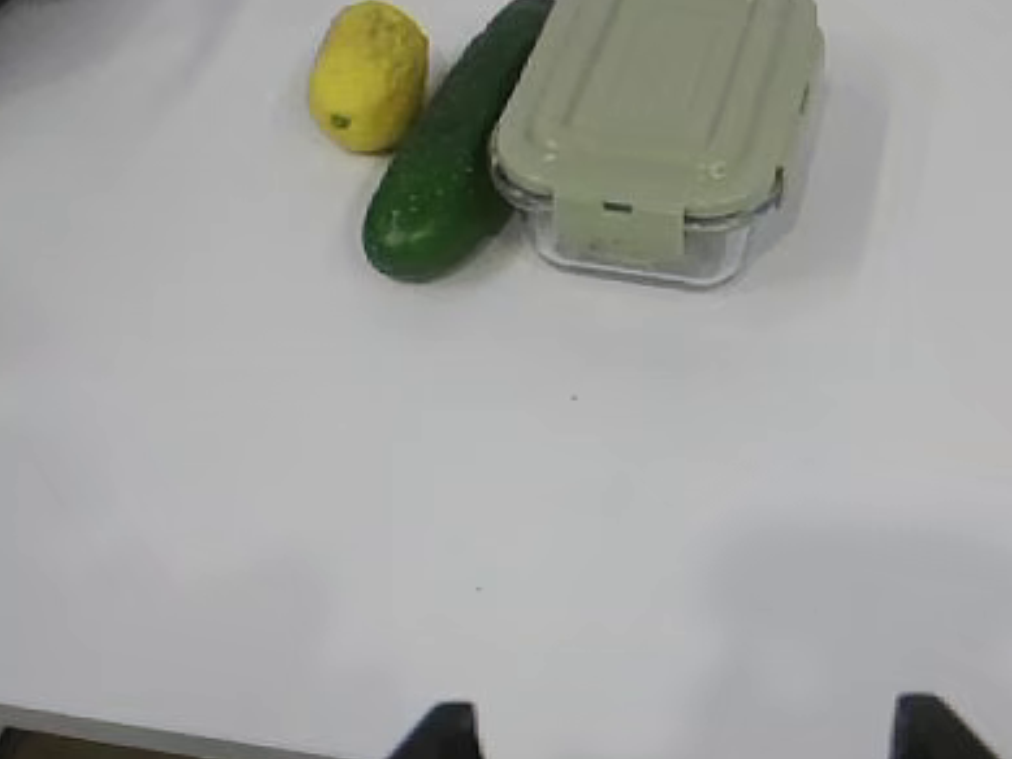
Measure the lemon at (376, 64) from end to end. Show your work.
Real size ≈ 6.0 cm
Opposite edges: (337, 144), (403, 11)
Size in pixels = √((403 - 337)² + (144 - 11)²) = 148 px
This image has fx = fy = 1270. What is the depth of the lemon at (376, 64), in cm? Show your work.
Depth = focal length × real size / size in pixels = 1270 × 6.0 / 148 = 51.5 cm
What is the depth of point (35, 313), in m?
0.477
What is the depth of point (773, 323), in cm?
47.1
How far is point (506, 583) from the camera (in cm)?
40.7
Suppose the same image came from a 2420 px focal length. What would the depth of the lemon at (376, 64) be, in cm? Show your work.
Depth = focal length × real size / size in pixels = 2420 × 6.0 / 148 = 98.1 cm
